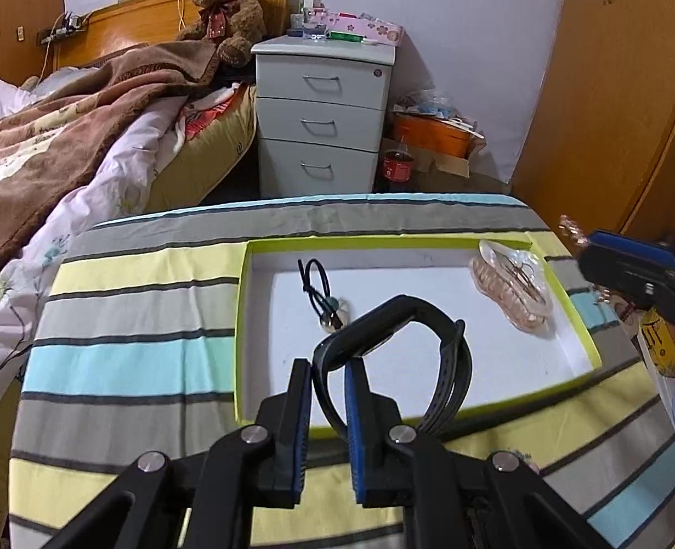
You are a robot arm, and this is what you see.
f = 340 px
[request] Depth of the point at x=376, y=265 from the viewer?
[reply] 29.7 cm.
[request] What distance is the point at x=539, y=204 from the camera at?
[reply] 105.5 cm.
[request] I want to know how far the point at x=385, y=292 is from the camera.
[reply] 28.1 cm.
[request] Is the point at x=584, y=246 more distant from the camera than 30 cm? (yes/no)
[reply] No.
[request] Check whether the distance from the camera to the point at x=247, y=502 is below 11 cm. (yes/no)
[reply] Yes.
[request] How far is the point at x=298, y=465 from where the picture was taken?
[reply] 7.2 cm.
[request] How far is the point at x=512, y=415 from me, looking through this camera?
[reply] 21.0 cm.
